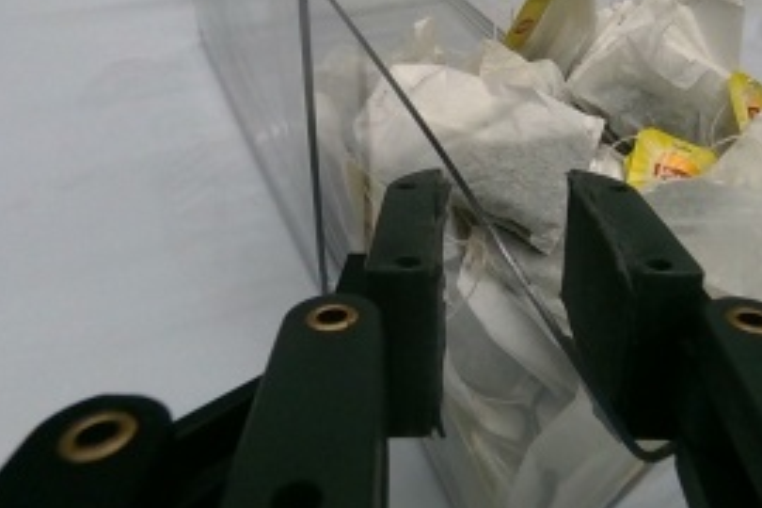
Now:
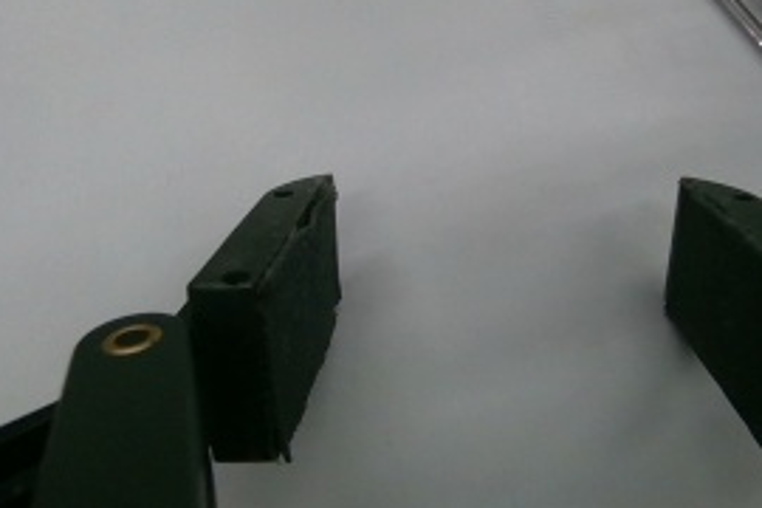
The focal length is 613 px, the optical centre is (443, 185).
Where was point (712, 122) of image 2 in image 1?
[255, 302]
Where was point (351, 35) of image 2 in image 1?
[30, 250]
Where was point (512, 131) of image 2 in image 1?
[118, 312]
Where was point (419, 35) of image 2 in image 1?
[78, 249]
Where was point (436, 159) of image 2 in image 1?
[58, 332]
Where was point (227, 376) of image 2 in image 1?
on the gripper
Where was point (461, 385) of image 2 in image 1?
hidden
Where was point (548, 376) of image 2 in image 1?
hidden
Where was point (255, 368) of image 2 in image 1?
on the gripper
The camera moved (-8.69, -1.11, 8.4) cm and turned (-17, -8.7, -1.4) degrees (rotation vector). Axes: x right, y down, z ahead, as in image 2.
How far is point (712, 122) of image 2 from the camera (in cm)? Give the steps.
In image 1: (255, 302)
Lens distortion: small
Without the rotation = (255, 302) rotated by (17, 8.7, 1.4) degrees = (355, 114)
Disparity in x = 355 - 712 = -357 px
Pixels from centre = 355 - 443 = -88 px
Depth = (focal length * move right - pixels from centre * move ahead) / disparity = (613 * (-8.69) - (-88) * 8.4) / (-357) = (-5326.97 - (-739.2)) / (-357) = -4587.77 / (-357) = 12.9 cm
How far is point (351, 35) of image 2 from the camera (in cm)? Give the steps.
In image 1: (30, 250)
Lens distortion: small
Without the rotation = (30, 250) rotated by (17, 8.7, 1.4) degrees = (150, 60)
Disparity in x = 150 - 351 = -201 px
Pixels from centre = 150 - 443 = -293 px
Depth = (focal length * move right - pixels from centre * move ahead) / disparity = (613 * (-8.69) - (-293) * 8.4) / (-201) = (-5326.97 - (-2461.2)) / (-201) = -2865.77 / (-201) = 14.3 cm
